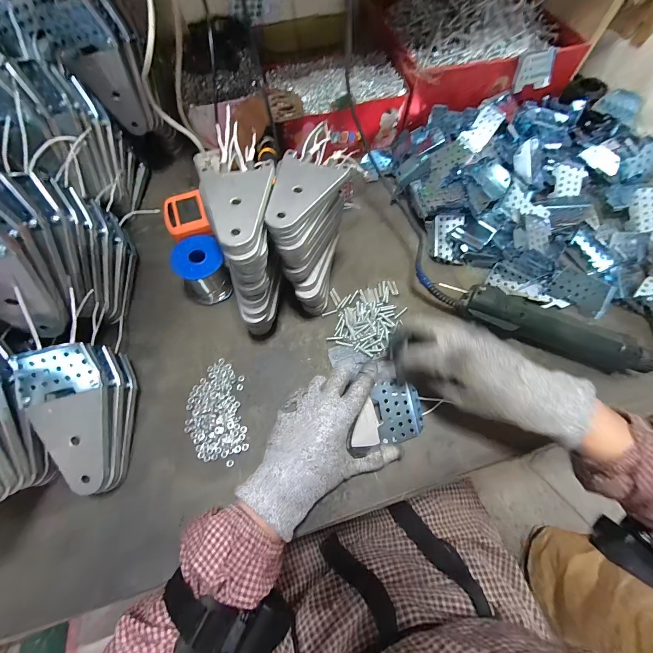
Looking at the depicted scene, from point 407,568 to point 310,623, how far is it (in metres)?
0.139

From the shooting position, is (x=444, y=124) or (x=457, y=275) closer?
(x=457, y=275)

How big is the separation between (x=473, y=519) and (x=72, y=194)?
687 mm

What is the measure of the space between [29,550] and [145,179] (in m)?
0.489

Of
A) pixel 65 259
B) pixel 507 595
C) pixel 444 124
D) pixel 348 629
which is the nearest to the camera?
pixel 65 259

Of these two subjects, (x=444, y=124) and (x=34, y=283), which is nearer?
(x=34, y=283)

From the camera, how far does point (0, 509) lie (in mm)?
281

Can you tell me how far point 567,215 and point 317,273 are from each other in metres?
0.385

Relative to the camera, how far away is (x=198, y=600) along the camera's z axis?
228mm

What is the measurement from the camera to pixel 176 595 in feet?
0.766

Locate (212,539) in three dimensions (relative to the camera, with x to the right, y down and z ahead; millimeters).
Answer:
(-89, 167, 234)

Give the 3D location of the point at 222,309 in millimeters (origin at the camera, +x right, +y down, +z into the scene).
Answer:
(-139, -23, 403)

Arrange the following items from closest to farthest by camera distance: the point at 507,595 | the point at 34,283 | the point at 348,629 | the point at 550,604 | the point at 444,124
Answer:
the point at 34,283 < the point at 348,629 < the point at 507,595 < the point at 444,124 < the point at 550,604

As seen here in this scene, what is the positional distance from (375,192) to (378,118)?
11.1 centimetres

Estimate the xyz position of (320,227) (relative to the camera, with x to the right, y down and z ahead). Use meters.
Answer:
(-0.007, -0.103, 0.317)

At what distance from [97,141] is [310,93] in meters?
0.307

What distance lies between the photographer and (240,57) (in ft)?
1.658

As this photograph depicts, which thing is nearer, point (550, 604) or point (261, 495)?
point (261, 495)

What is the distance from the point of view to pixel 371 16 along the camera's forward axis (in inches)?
21.50

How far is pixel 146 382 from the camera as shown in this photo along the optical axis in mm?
350

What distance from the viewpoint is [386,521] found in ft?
1.630

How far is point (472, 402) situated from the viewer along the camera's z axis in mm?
271

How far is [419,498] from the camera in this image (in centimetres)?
49.6
